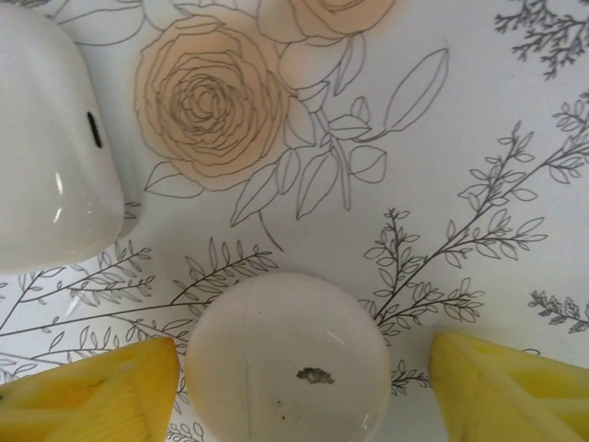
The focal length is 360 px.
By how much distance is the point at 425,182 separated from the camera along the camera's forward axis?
0.08 meters

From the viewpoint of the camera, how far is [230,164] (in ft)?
0.29

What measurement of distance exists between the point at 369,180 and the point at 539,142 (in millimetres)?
38

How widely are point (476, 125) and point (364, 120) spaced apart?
0.081 feet

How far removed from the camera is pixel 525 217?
8.3 centimetres

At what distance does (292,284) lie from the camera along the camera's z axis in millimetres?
82

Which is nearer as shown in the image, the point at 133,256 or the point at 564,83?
the point at 564,83

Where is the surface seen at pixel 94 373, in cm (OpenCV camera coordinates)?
(-4.1, 3.1, 7.2)

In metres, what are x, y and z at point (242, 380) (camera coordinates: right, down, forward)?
(-0.012, 0.035, 0.078)

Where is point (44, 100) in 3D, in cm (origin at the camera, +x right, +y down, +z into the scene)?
(-5.4, -2.6, 7.6)

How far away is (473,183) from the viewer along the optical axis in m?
0.08

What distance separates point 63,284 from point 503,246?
121 mm

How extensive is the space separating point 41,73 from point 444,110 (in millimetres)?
88

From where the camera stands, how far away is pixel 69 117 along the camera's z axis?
7.8cm

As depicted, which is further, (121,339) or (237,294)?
(121,339)

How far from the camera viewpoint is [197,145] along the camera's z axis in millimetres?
90

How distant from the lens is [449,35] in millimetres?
77

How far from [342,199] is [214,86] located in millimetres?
41

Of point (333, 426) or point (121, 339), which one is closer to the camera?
point (333, 426)

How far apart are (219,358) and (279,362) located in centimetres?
1.4

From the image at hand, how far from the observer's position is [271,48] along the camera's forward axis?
3.25 inches
